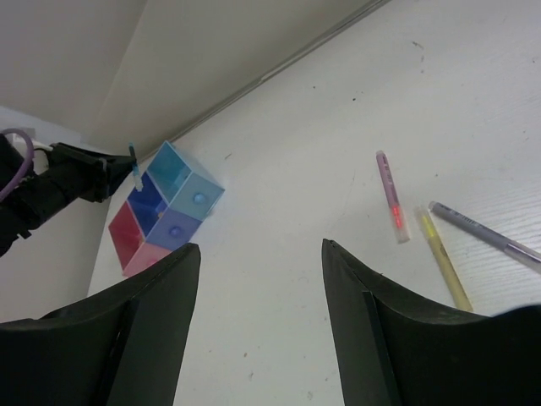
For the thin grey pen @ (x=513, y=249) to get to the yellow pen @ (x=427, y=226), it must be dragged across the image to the left.
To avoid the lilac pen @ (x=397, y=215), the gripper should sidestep left.
